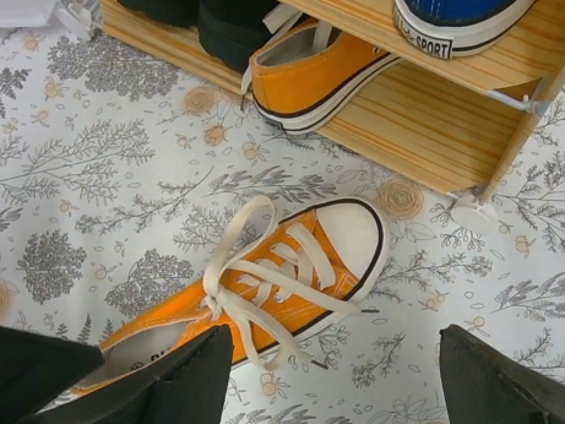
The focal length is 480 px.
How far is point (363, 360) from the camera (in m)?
0.38
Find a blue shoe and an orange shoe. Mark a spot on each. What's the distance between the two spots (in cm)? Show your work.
Blue shoe: pixel (450, 17), depth ≈ 23.6 cm
Orange shoe: pixel (305, 72), depth ≈ 35.2 cm
Offset in the image plane ≈ 8.2 cm
Depth offset = 35.2 − 23.6 = 11.6 cm
Distance = √(offset in the image plane² + depth offset²) = √(8.2² + 11.6²) = 14.2 cm
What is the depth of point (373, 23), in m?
0.27
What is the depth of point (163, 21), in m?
0.42
